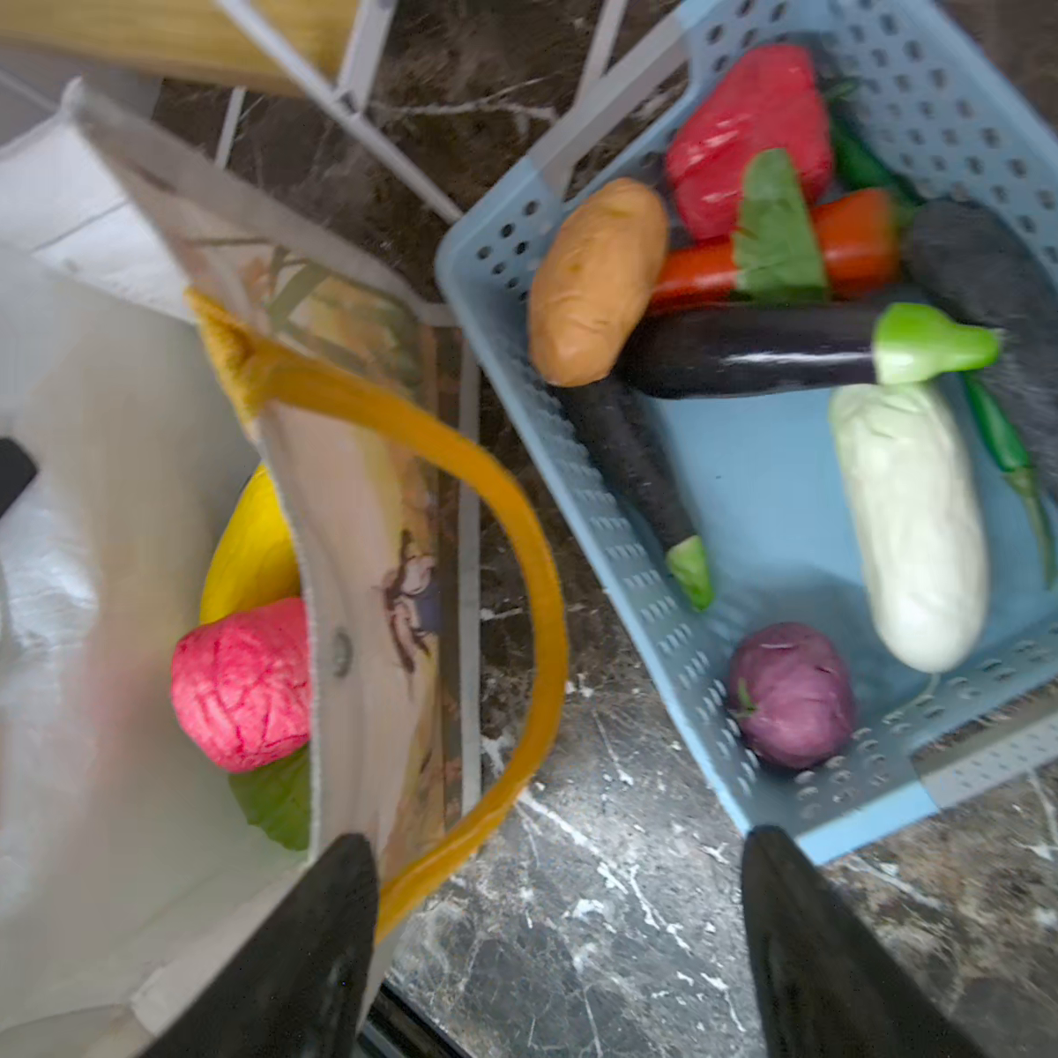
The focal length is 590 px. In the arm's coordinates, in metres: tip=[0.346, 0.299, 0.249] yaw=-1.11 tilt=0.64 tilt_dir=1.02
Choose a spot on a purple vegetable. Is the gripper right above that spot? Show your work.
Purple vegetable: at (793, 699)
Going straight down, the gripper lands at: (708, 666)
Gap right in the picture: about 0.036 m
Gap up in the picture: about -0.008 m
Picture right, in the arm's axes = (cos(yaw), sin(yaw)) = (cos(-1.11), sin(-1.11)) = (0.445, -0.896)
Picture up, in the arm's axes = (-sin(yaw), cos(yaw)) = (0.896, 0.445)
Move = gap right * picture right + gap up * picture up = 0.036 * (0.445, -0.896) + (-0.008) * (0.896, 0.445) = (0.009, -0.036) m
Target = tip + move = (0.346, 0.299) + (0.009, -0.036) = (0.355, 0.263) m
Distance to move = sqrt(0.009^2 + (-0.036)^2) = 0.037 m
Lined up (within 0.02 m)? 0.037 >= 0.02, so no
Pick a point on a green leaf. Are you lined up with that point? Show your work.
Green leaf: at (775, 244)
Going straight down, the gripper lands at: (708, 666)
Gap right in the picture: about 0.034 m
Gap up in the picture: about 0.179 m
Picture right, in the arm's axes = (cos(yaw), sin(yaw)) = (cos(-1.11), sin(-1.11)) = (0.445, -0.896)
Picture up, in the arm's axes = (-sin(yaw), cos(yaw)) = (0.896, 0.445)
Move = gap right * picture right + gap up * picture up = 0.034 * (0.445, -0.896) + 0.179 * (0.896, 0.445) = (0.176, 0.049) m
Target = tip + move = (0.346, 0.299) + (0.176, 0.049) = (0.522, 0.348) m
Distance to move = sqrt(0.176^2 + 0.049^2) = 0.183 m
Lined up (within 0.02 m)? 0.183 >= 0.02, so no
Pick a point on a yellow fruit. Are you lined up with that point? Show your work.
Yellow fruit: at (252, 570)
Going straight down, the gripper lands at: (708, 666)
Gap right in the picture: about -0.217 m
Gap up in the picture: about 0.042 m
Picture right, in the arm's axes = (cos(yaw), sin(yaw)) = (cos(-1.11), sin(-1.11)) = (0.445, -0.896)
Picture up, in the arm's axes = (-sin(yaw), cos(yaw)) = (0.896, 0.445)
Move = gap right * picture right + gap up * picture up = -0.217 * (0.445, -0.896) + 0.042 * (0.896, 0.445) = (-0.059, 0.213) m
Target = tip + move = (0.346, 0.299) + (-0.059, 0.213) = (0.287, 0.512) m
Distance to move = sqrt((-0.059)^2 + 0.213^2) = 0.221 m
Lined up (within 0.02 m)? 0.221 >= 0.02, so no
